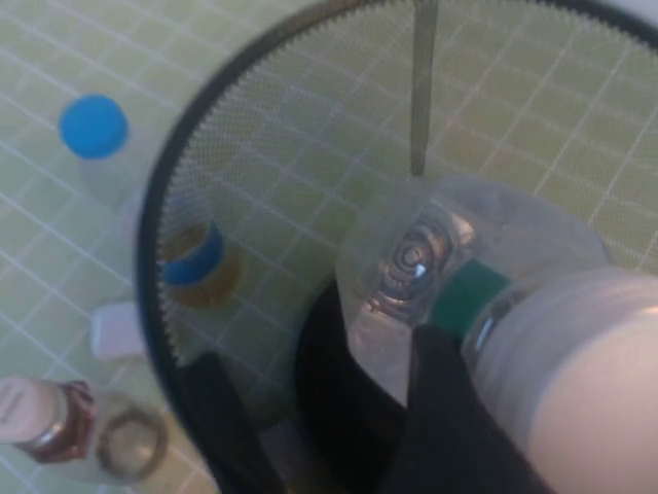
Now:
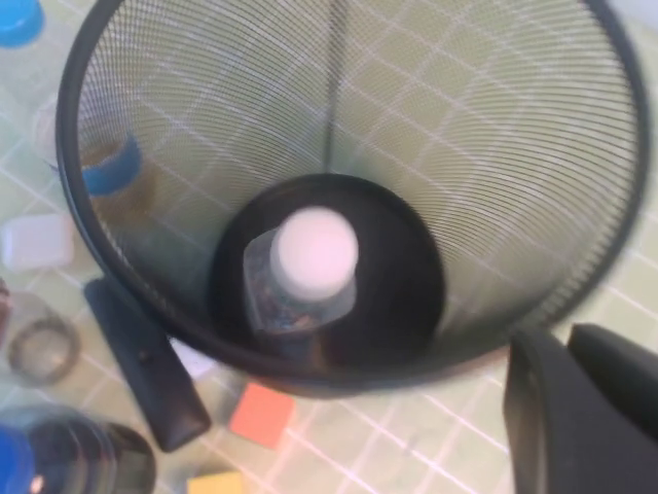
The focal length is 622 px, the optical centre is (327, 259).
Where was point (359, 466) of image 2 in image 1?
out of view
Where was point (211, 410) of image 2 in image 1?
out of view
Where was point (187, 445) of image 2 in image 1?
out of view
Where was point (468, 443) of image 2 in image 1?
out of view
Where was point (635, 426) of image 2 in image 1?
on the gripper
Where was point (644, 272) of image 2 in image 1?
out of view
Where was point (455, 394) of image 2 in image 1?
out of view
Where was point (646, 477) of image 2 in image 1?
on the gripper
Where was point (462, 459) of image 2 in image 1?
out of view
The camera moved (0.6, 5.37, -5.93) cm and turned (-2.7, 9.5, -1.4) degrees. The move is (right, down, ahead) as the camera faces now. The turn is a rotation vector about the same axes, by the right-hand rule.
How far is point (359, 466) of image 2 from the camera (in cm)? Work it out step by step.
Same point in image 1: out of view, so can't triangulate
Estimated depth ≈ 46.6 cm
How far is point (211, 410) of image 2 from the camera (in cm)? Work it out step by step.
Same point in image 1: out of view, so can't triangulate
Estimated depth ≈ 47.3 cm
